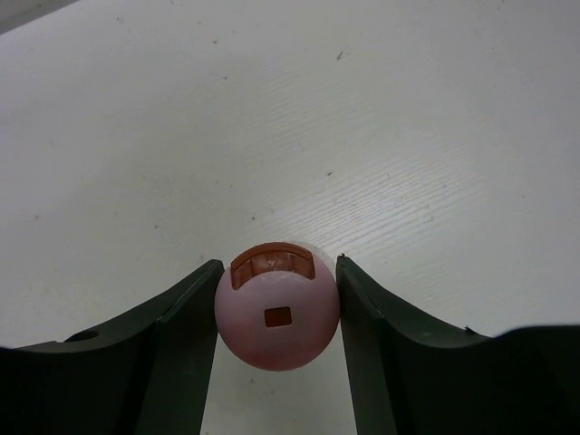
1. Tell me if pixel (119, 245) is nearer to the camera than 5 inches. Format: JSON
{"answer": false}
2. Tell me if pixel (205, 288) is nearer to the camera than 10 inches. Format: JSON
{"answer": true}
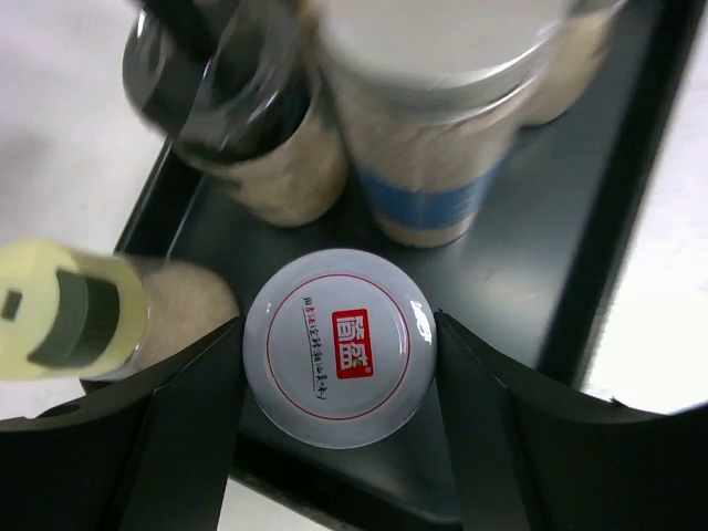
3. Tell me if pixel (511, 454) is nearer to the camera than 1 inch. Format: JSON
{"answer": false}
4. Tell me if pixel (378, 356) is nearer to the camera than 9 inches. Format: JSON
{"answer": true}
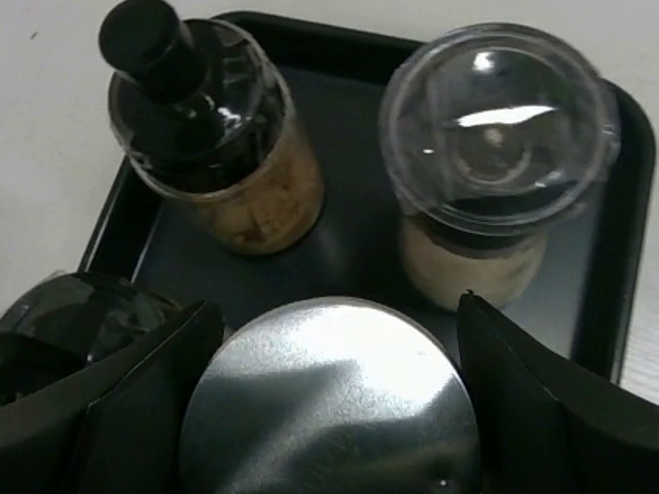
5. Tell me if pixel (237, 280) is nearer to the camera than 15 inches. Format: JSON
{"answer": true}
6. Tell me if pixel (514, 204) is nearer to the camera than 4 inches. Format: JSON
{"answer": false}
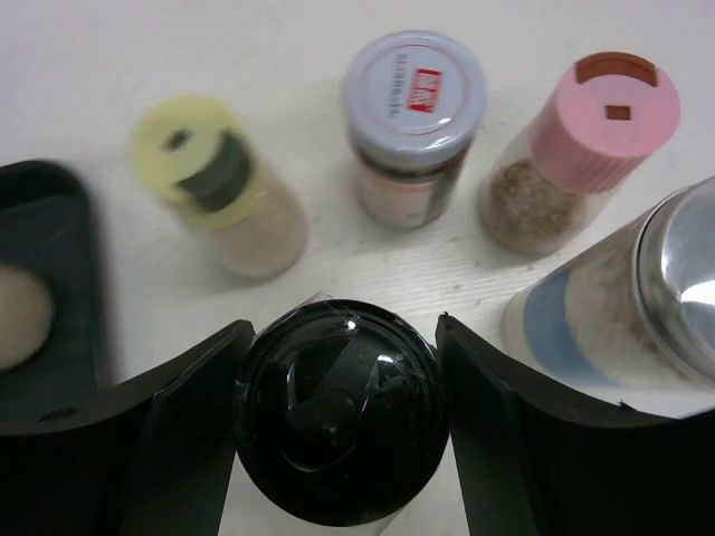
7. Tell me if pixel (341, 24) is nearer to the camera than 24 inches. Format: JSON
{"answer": true}
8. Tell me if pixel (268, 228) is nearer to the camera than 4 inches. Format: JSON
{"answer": false}
